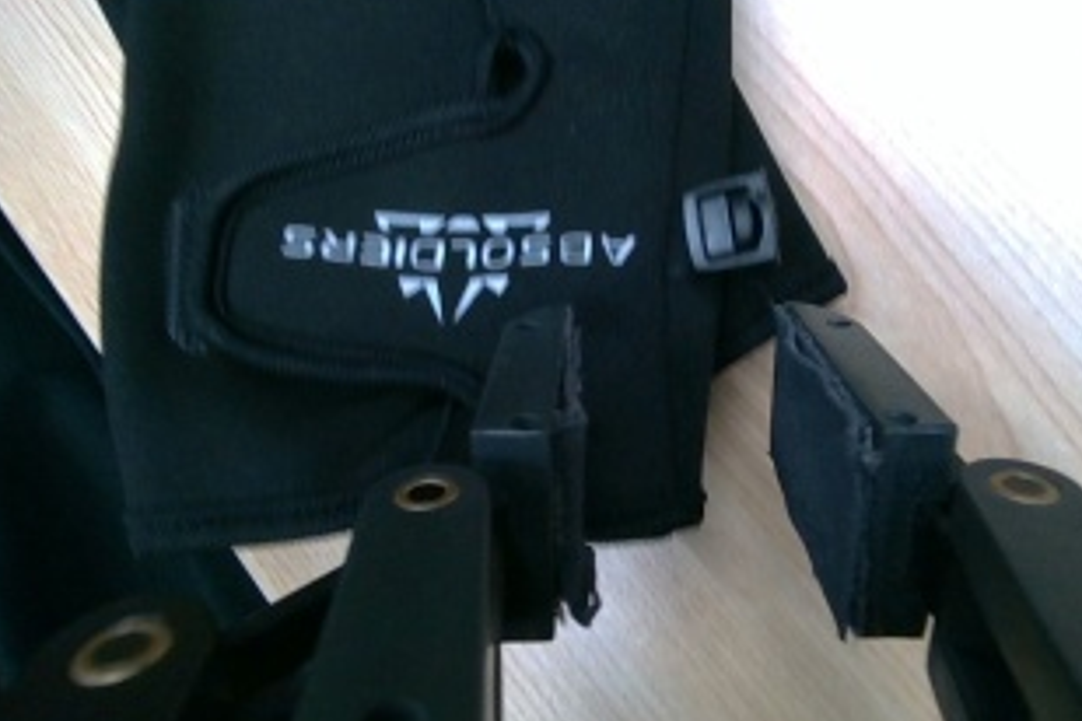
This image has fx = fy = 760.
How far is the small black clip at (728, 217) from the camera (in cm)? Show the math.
Physical size ≈ 1.2 cm
Edges: (719, 179), (741, 264)
Apparent size = sqrt((741 - 719)^2 + (264 - 179)^2) = 88 px
Distance = focal length * physical size / apparent size = 760 * 1.2 / 88 = 10.4 cm
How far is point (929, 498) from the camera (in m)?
0.073
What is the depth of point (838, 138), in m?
0.131
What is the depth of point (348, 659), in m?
0.051
